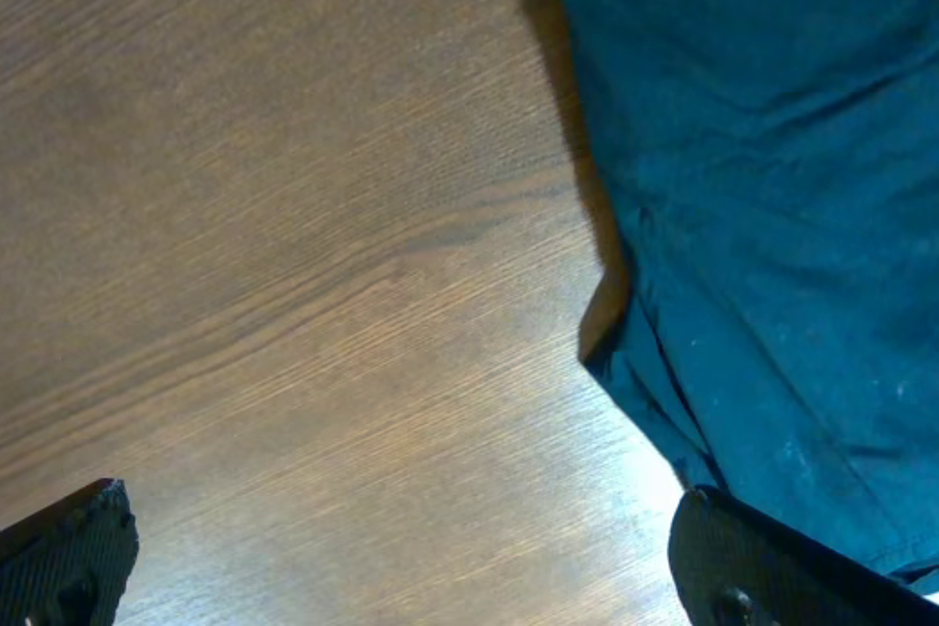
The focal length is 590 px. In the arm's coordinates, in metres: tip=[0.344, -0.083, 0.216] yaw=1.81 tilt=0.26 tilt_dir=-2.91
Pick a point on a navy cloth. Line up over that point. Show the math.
Navy cloth: at (781, 92)
Spot straight below the gripper: (403, 292)
Error right in the picture ≈ 0.172 m
Error up in the picture ≈ 0.100 m
Picture right, in the arm's axes = (cos(yaw), sin(yaw)) = (cos(1.81), sin(1.81)) = (-0.237, 0.972)
Picture up, in the arm's axes = (-sin(yaw), cos(yaw)) = (-0.972, -0.237)
Move = error right × picture right + error up × picture up = 0.172 × (-0.237, 0.972) + 0.100 × (-0.972, -0.237) = (-0.138, 0.143) m
Goal = tip + move = (0.344, -0.083) + (-0.138, 0.143) = (0.206, 0.060) m
Distance to move = √((-0.138)² + 0.143²) = 0.199 m
Lined up to begin with (within 0.02 m)? 0.199 ≥ 0.02, so no
